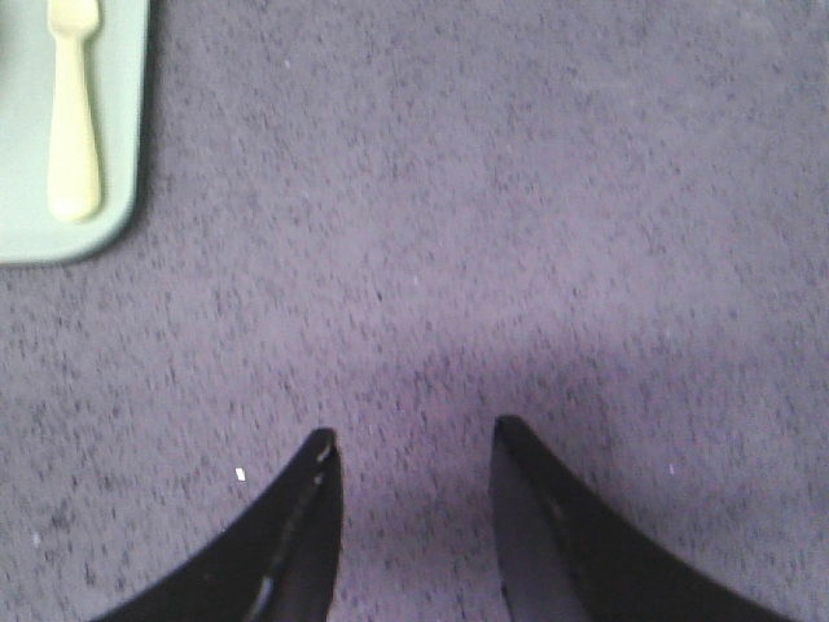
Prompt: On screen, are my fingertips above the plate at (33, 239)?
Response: no

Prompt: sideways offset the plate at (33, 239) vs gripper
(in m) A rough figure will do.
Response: left by 0.17

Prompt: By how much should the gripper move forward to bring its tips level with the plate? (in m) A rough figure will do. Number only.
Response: 0.18

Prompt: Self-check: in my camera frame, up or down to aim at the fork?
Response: up

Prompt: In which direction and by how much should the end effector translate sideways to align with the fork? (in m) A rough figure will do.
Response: left by 0.16

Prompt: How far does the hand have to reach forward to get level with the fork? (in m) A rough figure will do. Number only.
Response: 0.20

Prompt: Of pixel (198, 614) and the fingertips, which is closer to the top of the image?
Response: the fingertips

